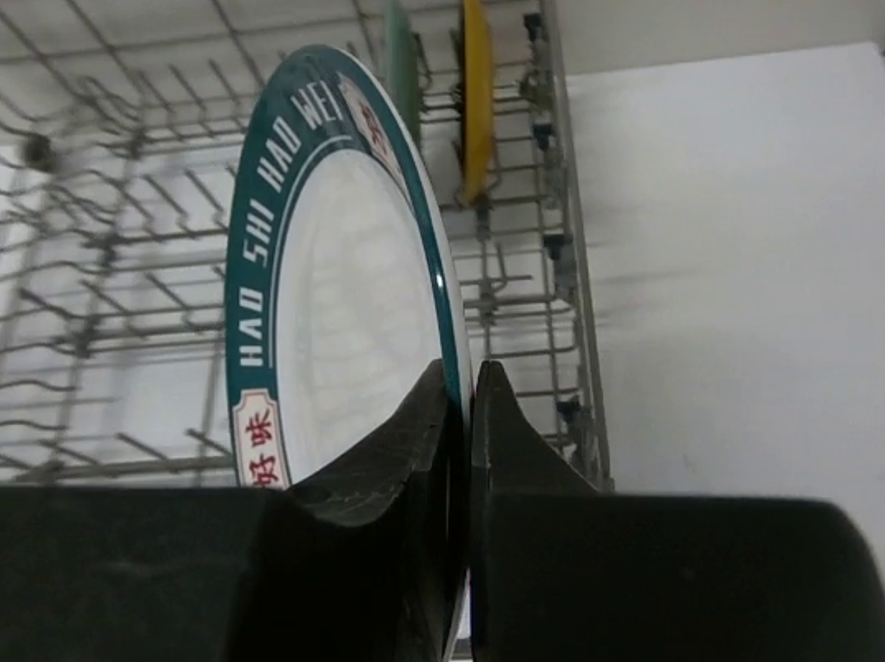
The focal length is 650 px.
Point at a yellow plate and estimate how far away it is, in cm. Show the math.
Position in the image: (475, 27)
Edge pixels: (478, 0), (478, 196)
Size in pixels = 196 - 0 = 196 px
Real size: about 13.0 cm
Depth = focal length * real size / size in pixels = 650 * 13.0 / 196 = 43.1 cm
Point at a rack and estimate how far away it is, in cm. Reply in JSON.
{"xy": [106, 86], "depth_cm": 57.1}
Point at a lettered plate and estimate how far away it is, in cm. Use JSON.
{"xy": [343, 303], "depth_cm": 23.0}
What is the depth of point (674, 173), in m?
0.533
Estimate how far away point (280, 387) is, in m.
0.266
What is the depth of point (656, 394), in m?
0.451
